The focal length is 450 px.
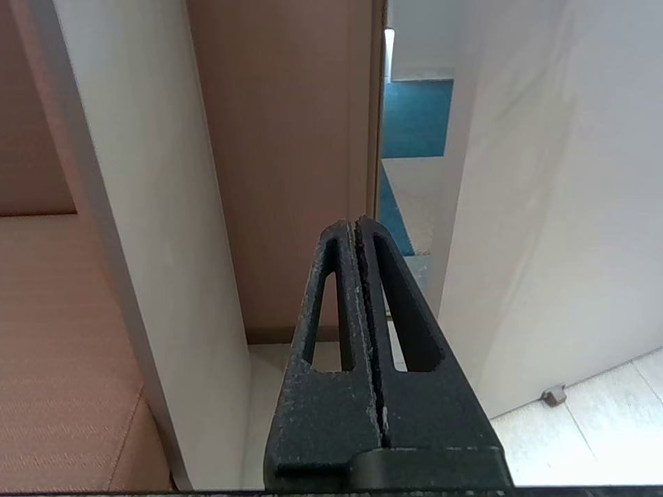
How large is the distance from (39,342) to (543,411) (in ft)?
2.912

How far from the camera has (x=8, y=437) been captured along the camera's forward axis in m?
0.401

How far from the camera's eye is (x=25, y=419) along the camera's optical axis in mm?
419

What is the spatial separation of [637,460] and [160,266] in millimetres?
892

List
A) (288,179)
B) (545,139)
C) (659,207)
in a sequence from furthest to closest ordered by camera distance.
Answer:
(288,179) > (659,207) > (545,139)

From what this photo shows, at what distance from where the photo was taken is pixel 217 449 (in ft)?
2.160

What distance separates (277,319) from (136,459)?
0.688m

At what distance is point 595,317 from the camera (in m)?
0.840

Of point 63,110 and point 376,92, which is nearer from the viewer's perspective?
point 63,110

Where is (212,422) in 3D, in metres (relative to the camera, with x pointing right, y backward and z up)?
(-0.172, -0.630, -0.250)

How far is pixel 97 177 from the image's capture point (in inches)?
13.61

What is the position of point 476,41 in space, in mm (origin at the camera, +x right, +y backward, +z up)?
(153, -485, 221)

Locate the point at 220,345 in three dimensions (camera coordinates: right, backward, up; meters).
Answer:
(-0.178, -0.708, -0.155)

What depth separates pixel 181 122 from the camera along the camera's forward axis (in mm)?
574

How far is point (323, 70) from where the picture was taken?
78.7 cm

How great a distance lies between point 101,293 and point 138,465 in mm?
254

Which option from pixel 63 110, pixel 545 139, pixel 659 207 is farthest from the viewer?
pixel 659 207

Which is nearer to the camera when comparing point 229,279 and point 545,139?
point 545,139

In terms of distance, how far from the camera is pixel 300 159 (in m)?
0.872

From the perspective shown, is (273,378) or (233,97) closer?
(233,97)

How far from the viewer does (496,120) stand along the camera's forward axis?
0.530 m

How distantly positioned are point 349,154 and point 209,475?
0.599 metres

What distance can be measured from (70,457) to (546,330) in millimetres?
740
